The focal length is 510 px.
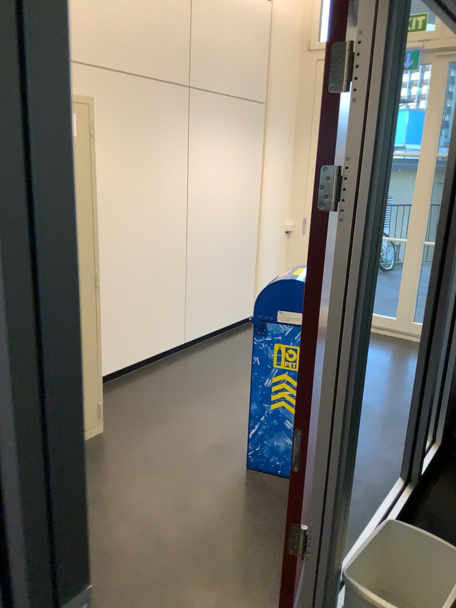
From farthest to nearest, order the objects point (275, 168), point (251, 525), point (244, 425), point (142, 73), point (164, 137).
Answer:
1. point (275, 168)
2. point (164, 137)
3. point (142, 73)
4. point (244, 425)
5. point (251, 525)

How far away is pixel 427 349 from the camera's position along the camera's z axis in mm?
2371

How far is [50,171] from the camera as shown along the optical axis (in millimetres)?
510

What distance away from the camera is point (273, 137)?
4871 millimetres

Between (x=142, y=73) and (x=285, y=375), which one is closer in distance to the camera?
(x=285, y=375)

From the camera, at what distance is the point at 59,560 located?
63 cm

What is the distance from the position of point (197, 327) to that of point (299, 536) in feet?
9.87

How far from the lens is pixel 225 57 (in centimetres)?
413

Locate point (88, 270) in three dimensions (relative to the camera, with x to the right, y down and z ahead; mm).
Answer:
(-725, -138, 2633)

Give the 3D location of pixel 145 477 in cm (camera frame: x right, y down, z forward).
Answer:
(-42, 93, 261)

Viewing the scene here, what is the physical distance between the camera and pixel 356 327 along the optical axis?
1.40 m

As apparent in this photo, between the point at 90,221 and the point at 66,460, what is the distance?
86.1 inches

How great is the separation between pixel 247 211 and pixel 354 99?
11.8 feet

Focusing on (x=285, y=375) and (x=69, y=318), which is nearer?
(x=69, y=318)

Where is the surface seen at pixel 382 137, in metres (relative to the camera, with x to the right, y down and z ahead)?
(0.38, -0.39, 1.23)

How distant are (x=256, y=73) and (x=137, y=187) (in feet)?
5.82

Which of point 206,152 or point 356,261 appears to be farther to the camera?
point 206,152

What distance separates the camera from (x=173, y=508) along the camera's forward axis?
2383 mm

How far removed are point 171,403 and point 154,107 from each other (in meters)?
2.08

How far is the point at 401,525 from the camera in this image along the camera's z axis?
6.44 feet

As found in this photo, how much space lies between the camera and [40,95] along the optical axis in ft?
1.59

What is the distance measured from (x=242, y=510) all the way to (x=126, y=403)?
1267 millimetres

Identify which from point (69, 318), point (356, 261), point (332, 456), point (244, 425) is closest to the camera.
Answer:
point (69, 318)
